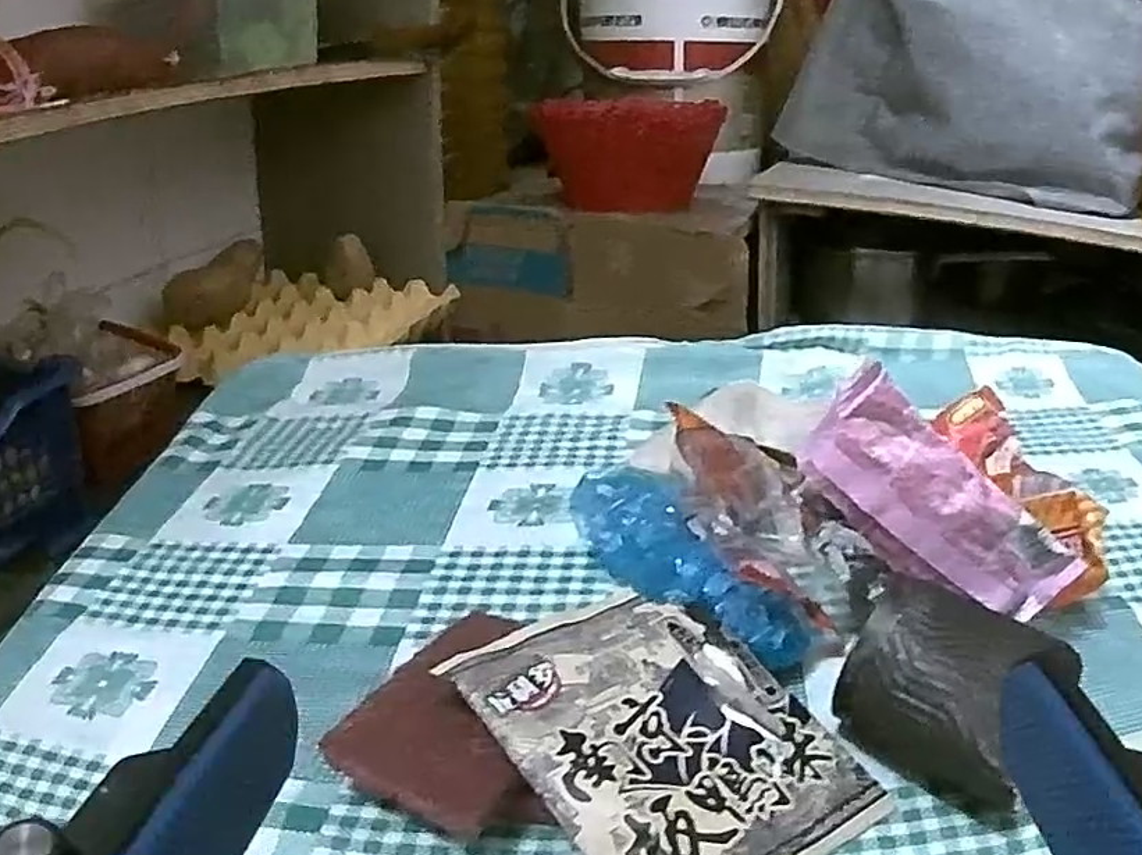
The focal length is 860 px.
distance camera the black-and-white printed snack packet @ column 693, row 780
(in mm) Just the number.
235
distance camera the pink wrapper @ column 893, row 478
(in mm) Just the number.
282
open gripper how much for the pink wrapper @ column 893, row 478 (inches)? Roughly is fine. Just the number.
2
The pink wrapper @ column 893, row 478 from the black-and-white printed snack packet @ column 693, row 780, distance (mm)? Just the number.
120
